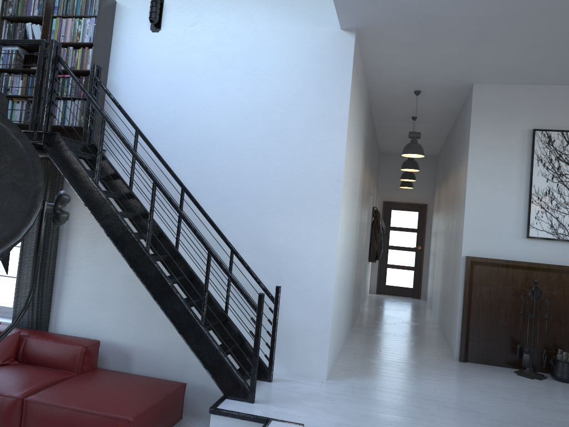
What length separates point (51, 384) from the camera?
430cm

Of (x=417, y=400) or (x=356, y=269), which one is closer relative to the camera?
(x=417, y=400)

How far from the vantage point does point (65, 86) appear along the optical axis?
509cm

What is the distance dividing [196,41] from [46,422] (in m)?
3.70

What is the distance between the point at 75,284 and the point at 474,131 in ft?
16.0

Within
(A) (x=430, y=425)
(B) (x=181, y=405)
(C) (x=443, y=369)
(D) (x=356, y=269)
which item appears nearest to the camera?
(A) (x=430, y=425)

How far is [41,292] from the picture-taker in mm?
5101

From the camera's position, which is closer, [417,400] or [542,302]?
[417,400]

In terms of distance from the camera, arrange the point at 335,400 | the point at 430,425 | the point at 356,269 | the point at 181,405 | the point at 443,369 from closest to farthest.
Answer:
the point at 430,425
the point at 335,400
the point at 181,405
the point at 443,369
the point at 356,269

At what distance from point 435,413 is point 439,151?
297 inches

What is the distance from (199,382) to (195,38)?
3.44 metres

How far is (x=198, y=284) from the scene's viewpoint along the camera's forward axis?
455 centimetres

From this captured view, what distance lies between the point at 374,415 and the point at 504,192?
328 centimetres

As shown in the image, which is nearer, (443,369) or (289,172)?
(289,172)

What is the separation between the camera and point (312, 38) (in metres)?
4.81

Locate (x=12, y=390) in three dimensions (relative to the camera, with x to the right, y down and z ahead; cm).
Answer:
(-222, 161, 402)

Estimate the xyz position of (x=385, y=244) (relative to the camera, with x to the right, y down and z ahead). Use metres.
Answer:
(2.39, 1.19, 11.59)

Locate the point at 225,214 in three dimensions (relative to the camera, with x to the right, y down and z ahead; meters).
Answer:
(-0.58, 0.21, 4.86)

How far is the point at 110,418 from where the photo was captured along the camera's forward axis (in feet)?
12.3

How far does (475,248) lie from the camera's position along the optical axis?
5829mm

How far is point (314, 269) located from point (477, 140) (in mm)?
2780

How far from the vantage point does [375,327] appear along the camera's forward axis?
7.31 meters

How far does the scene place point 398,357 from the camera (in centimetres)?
562
